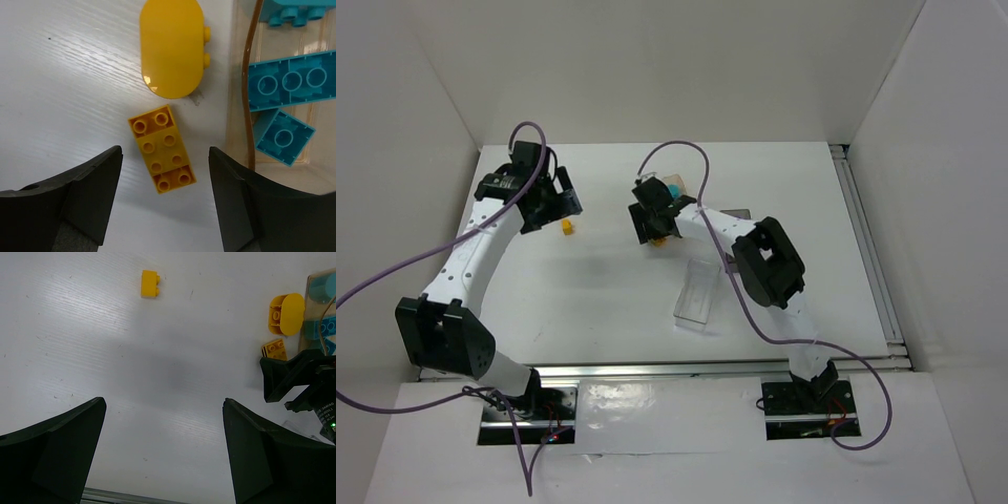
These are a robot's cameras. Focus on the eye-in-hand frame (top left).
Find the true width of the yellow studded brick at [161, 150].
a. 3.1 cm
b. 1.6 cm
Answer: a
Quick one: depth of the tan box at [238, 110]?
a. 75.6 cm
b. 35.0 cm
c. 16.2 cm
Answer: c
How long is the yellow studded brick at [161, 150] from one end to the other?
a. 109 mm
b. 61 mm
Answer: b
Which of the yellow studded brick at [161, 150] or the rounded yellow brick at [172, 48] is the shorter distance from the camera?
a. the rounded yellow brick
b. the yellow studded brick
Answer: a
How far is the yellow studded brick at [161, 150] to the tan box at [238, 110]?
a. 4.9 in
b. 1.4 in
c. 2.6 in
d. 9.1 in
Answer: c
